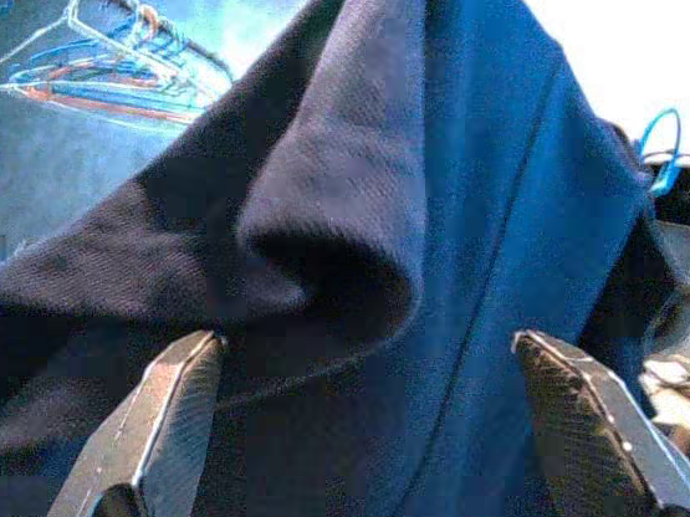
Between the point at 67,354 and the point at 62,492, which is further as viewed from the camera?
the point at 67,354

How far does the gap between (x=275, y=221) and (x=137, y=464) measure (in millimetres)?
39

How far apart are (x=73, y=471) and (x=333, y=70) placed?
0.239 ft

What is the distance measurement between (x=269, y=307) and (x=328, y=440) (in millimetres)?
32

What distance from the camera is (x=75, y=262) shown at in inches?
3.86

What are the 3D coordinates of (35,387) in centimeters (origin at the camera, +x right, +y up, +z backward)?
(-6.8, -2.8, -10.8)

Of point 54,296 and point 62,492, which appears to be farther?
point 54,296

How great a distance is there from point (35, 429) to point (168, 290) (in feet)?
0.140

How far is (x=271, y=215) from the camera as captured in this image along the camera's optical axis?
7.9cm

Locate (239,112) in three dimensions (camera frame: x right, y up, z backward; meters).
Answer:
(-0.023, 0.032, -0.111)

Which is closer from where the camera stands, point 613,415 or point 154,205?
point 613,415

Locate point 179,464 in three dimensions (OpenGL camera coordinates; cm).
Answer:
(-2.5, -3.1, -7.5)

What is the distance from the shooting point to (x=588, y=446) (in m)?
0.078

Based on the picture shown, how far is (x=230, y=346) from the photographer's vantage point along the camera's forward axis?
9.6 cm

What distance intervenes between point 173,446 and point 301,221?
38mm

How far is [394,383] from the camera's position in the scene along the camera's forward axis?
0.104 meters

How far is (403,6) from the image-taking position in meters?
0.095

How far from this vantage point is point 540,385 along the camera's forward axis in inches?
3.72

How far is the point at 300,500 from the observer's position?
0.348 feet

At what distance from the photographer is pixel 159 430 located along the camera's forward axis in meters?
0.071
